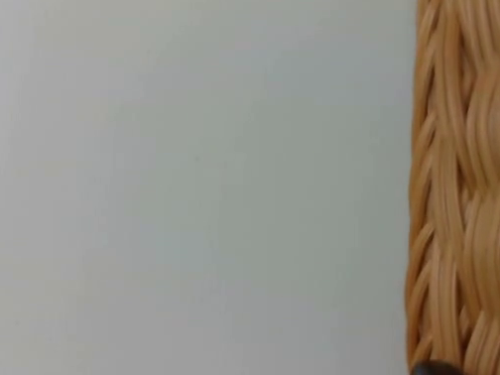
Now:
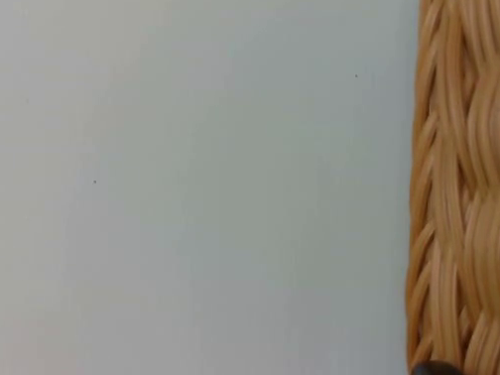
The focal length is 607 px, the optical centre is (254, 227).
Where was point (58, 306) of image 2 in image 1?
[146, 280]
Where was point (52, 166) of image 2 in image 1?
[146, 141]
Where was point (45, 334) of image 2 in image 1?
[132, 308]
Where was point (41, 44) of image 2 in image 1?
[141, 17]
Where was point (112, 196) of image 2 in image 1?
[203, 175]
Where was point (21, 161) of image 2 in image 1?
[117, 134]
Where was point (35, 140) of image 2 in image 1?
[131, 114]
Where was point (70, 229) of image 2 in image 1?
[161, 205]
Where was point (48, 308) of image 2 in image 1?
[136, 282]
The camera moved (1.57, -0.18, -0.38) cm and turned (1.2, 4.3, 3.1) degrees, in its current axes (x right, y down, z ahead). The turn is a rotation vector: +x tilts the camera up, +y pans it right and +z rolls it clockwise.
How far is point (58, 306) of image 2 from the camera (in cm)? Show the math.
Match in image 1: (146, 280)
Lens distortion: small
Corrected for the turn = (146, 280) rotated by (-1.2, -4.3, -3.1) degrees = (101, 301)
Parallax in x = 101 - 58 = 43 px
Pixels from centre = 101 - 254 = -153 px
Depth = (focal length · move right - pixels from centre · move ahead) / parallax = (607 · 1.57 - (-153) · (-0.38)) / 43 = (952.99 - 58.14) / 43 = 894.85 / 43 = 20.8 cm
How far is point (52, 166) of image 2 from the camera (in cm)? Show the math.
Match in image 1: (146, 141)
Lens distortion: small
Corrected for the turn = (146, 141) rotated by (-1.2, -4.3, -3.1) degrees = (94, 160)
Parallax in x = 94 - 52 = 42 px
Pixels from centre = 94 - 254 = -160 px
Depth = (focal length · move right - pixels from centre · move ahead) / parallax = (607 · 1.57 - (-160) · (-0.38)) / 42 = (952.99 - 60.8) / 42 = 892.19 / 42 = 21.2 cm
